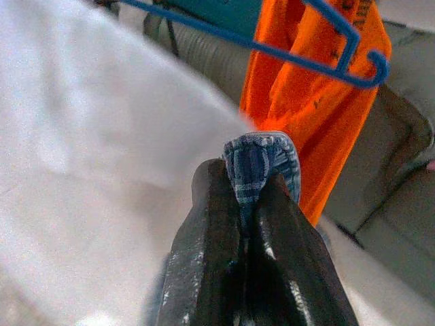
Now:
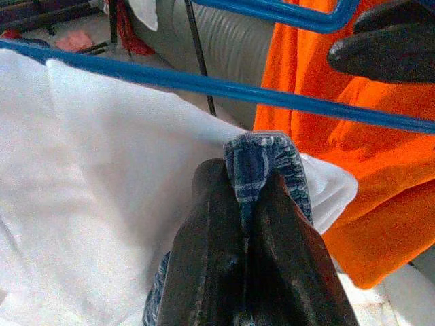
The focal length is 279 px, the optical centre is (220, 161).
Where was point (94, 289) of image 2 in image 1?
[89, 114]
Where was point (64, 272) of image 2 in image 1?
[74, 105]
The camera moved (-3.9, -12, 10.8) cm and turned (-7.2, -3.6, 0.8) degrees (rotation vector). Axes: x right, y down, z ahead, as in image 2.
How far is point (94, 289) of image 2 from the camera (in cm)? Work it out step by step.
In image 1: (89, 114)
Lens distortion: small
Without the rotation = (89, 114) rotated by (7.2, 3.6, -0.8) degrees = (106, 81)
Shift in y = 81 - 289 = -208 px
Pixels from centre = 81 - 161 = -80 px
Depth = (focal length * move down - pixels from centre * move ahead) / shift = (279 * (-12) - (-80) * 10.8) / (-208) = (-3348 - (-864)) / (-208) = -2484 / (-208) = 11.9 cm
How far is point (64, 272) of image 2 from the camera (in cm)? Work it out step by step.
In image 1: (74, 105)
Lens distortion: small
Without the rotation = (74, 105) rotated by (7.2, 3.6, -0.8) degrees = (90, 72)
Shift in y = 72 - 272 = -200 px
Pixels from centre = 72 - 161 = -89 px
Depth = (focal length * move down - pixels from centre * move ahead) / shift = (279 * (-12) - (-89) * 10.8) / (-200) = (-3348 - (-961.2)) / (-200) = -2386.8 / (-200) = 11.9 cm
